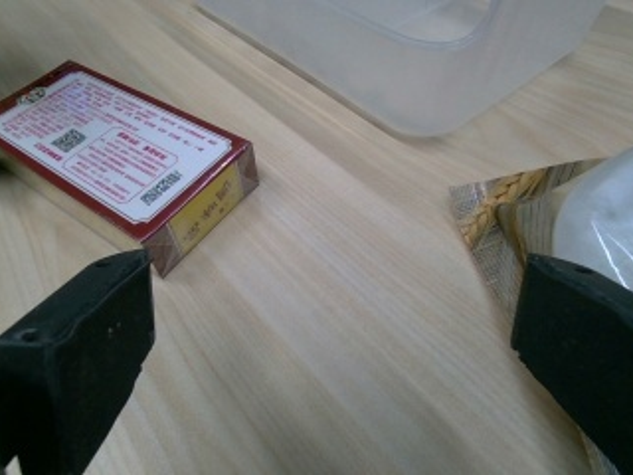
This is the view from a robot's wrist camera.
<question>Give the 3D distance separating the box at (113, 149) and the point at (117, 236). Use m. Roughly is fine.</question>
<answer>~0.04m.</answer>
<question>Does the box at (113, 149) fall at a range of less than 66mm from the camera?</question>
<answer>No.</answer>
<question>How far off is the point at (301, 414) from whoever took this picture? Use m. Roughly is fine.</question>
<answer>~0.13m.</answer>
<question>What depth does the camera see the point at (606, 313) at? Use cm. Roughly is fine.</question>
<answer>~7cm.</answer>
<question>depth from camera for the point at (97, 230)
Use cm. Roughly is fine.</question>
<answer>~16cm.</answer>
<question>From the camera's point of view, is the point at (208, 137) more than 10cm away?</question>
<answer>Yes.</answer>
